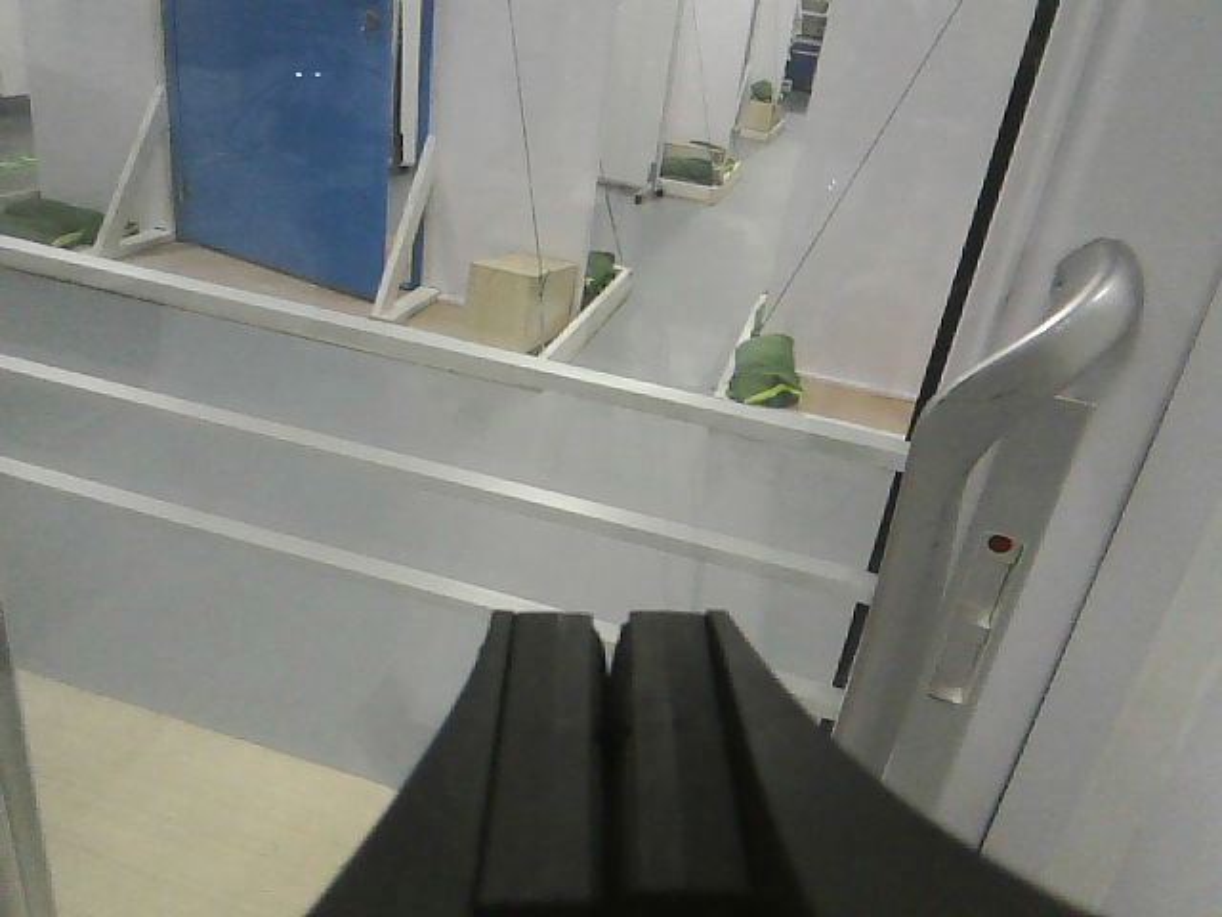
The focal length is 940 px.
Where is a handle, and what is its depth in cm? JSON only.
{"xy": [1096, 285], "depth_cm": 32.9}
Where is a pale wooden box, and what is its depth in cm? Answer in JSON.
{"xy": [520, 319], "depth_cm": 42.7}
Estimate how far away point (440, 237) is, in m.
0.42
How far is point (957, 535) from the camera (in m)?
0.40
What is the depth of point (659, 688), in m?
0.10
